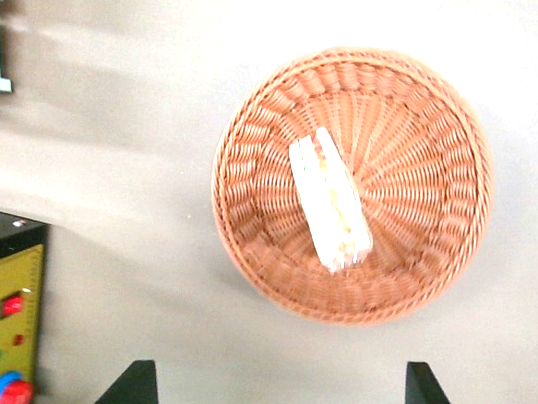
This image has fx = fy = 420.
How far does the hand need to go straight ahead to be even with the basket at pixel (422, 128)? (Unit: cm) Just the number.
32.5
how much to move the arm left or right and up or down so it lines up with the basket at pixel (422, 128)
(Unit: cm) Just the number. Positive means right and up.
(+13.2, +11.4)
